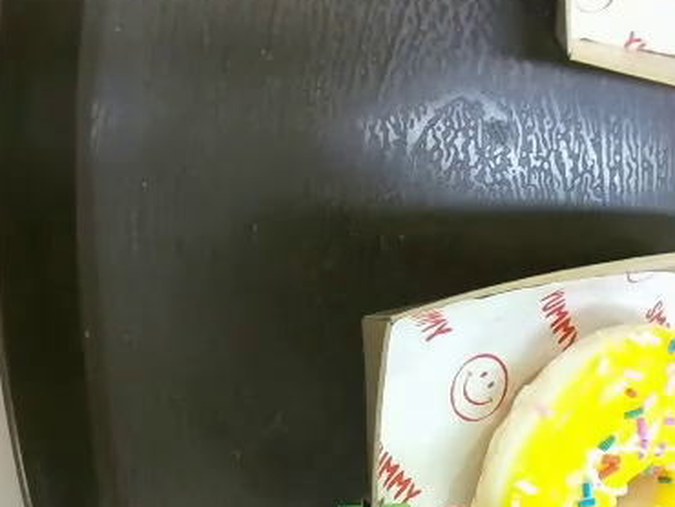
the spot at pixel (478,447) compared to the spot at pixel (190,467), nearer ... The spot at pixel (478,447)
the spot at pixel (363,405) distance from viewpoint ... 212 mm
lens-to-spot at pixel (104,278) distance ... 202 mm
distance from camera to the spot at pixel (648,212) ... 198 mm
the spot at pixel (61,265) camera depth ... 198 mm
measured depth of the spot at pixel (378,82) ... 191 mm
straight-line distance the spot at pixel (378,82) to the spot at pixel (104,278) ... 103 mm
